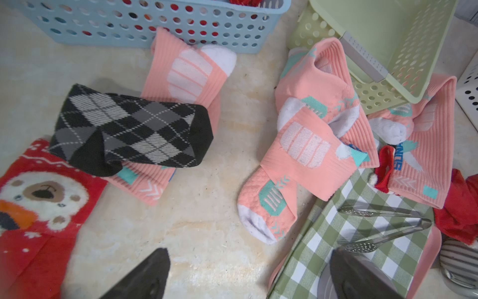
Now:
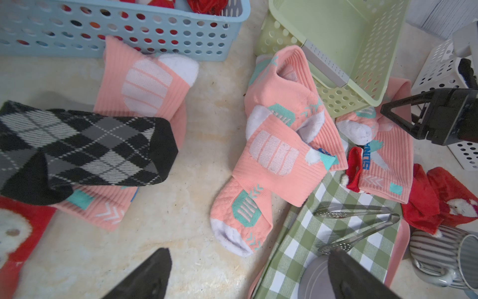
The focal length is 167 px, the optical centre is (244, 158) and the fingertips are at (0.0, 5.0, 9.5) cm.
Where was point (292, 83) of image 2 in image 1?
[329, 75]
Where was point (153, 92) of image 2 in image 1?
[194, 81]
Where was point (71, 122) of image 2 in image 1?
[123, 105]
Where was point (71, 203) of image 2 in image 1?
[120, 178]
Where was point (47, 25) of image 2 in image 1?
[109, 17]
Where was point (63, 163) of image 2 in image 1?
[116, 141]
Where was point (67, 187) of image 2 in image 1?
[119, 162]
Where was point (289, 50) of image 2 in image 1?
[327, 42]
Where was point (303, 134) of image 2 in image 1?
[334, 129]
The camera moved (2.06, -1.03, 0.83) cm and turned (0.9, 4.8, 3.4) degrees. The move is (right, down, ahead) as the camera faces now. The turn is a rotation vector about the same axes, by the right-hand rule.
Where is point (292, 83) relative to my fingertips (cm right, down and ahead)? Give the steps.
Match in image 1: (329, 75)
Lens distortion: small
With the camera's turn undone = (329, 75) rotated by (-0.9, -4.8, -3.4) degrees = (307, 77)
Shift in x = 307 − 292 = 15 px
Pixels from centre = 307 − 244 = 63 px
Depth = (focal length × move right − pixels from centre × move ahead) ÷ shift = (167 × 2.06 − 63 × 0.83) ÷ 15 = (344.02 − 52.29) ÷ 15 = 291.73 ÷ 15 = 19.4 cm
Right of the camera ≈ 5.6 cm
Down from the camera ≈ -8.2 cm
Offset = (right, down, depth) − fingertips = (5.6, -8.2, 19.4) − (0.0, 5.0, 9.5) = (5.6, -13.2, 9.9) cm
Is that point where the fingertips would close? no
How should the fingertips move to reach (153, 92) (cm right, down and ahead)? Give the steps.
Match in image 1: (194, 81)
Lens distortion: small
With the camera's turn undone = (194, 81) rotated by (-0.9, -4.8, -3.4) degrees = (174, 85)
Shift in x = 174 − 153 = 21 px
Pixels from centre = 174 − 244 = -70 px
Depth = (focal length × move right − pixels from centre × move ahead) ÷ shift = (167 × 2.06 − (-70) × 0.83) ÷ 21 = (344.02 − (-58.1)) ÷ 21 = 402.12 ÷ 21 = 19.1 cm
Right of the camera ≈ -10.5 cm
Down from the camera ≈ -7.0 cm
Offset = (right, down, depth) − fingertips = (-10.5, -7.0, 19.1) − (0.0, 5.0, 9.5) = (-10.5, -12.0, 9.6) cm
Is that point where the fingertips would close? no
